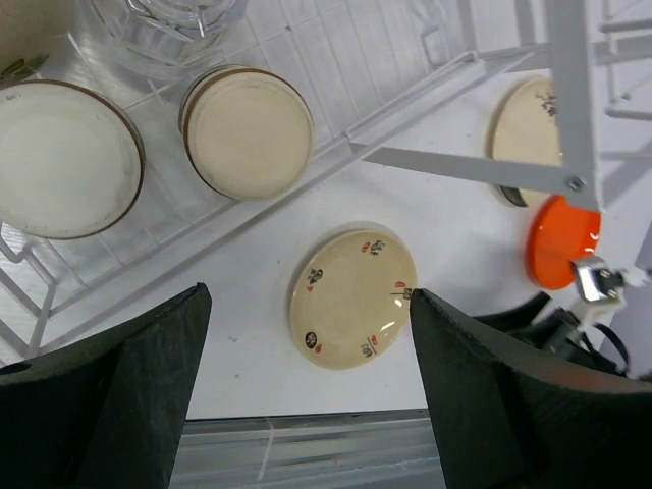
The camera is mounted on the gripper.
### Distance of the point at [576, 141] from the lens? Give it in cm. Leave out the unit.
15.4

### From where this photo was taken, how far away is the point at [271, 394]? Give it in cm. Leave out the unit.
41.1

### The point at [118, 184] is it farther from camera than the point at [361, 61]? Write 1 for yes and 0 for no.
0

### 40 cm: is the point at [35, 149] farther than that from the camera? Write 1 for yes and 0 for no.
0

